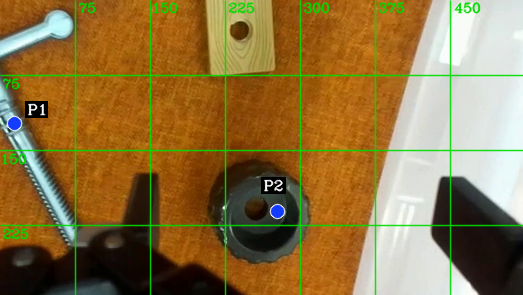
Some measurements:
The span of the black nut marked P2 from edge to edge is 58 mm.
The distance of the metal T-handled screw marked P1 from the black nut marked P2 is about 162 mm.
